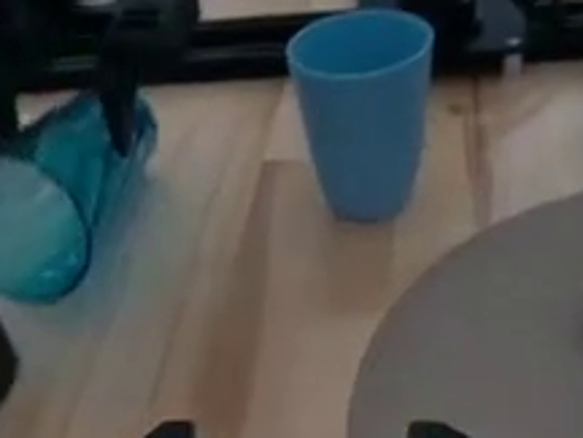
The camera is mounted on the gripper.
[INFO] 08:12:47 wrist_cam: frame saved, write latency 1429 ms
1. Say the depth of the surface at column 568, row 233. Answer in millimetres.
497 mm.
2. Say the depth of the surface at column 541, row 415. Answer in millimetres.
395 mm.
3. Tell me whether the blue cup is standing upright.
Yes, the blue cup is standing upright.
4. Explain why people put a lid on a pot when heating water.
A lid traps heat and steam, so the water boils faster.
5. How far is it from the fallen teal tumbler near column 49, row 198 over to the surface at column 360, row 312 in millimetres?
182 mm.
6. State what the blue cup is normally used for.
Holding drinks
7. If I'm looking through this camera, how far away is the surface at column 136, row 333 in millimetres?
474 mm.
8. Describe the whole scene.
A blue cup stands on a light wooden surface, with a shiny teal cup-like object lying on its side to the left. Part of a large round grey object fills the lower right. Dark equipment runs along the top, and dark tips show at the bottom edge.
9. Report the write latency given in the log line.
The write latency was 1429 ms.
